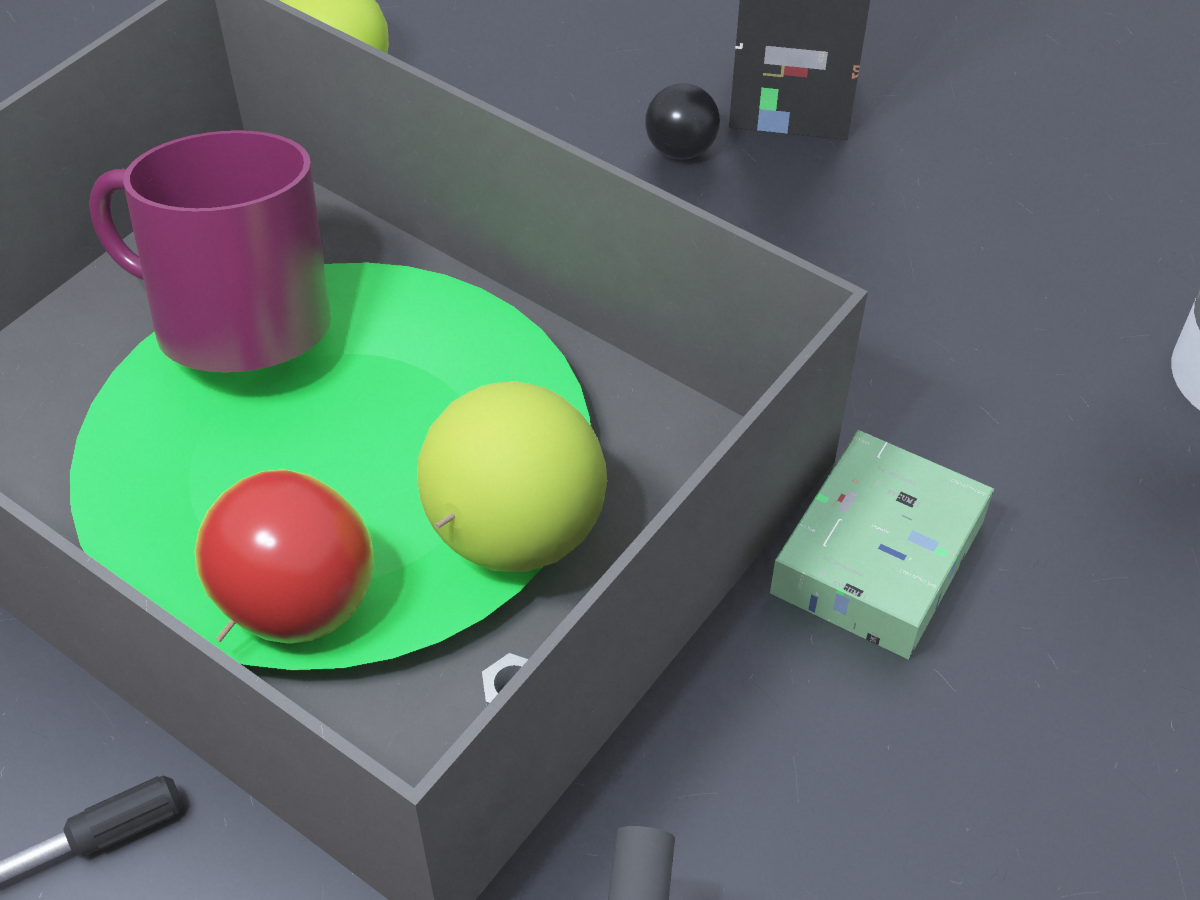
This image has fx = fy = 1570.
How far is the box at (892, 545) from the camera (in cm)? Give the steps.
Real span: about 7.2 cm
Edge pixels: (809, 506), (953, 575)
Apparent span = sqrt((953 - 809)^2 + (575 - 506)^2) = 160 px
Depth = focal length * real span / apparent span = 1570 * 7.2 / 160 = 70.7 cm
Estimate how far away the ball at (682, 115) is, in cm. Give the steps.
Real span: about 4.2 cm
Edge pixels: (682, 83), (682, 159)
Apparent span = 159 - 83 = 76 px
Depth = focal length * real span / apparent span = 1570 * 4.2 / 76 = 86.8 cm
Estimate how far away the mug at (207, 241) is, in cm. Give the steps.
Real span: about 11.9 cm
Edge pixels: (193, 135), (224, 371)
Apparent span = sqrt((224 - 193)^2 + (371 - 135)^2) = 238 px
Depth = focal length * real span / apparent span = 1570 * 11.9 / 238 = 78.5 cm
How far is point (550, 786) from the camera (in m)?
0.644
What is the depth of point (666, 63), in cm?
96.9
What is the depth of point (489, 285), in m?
0.845
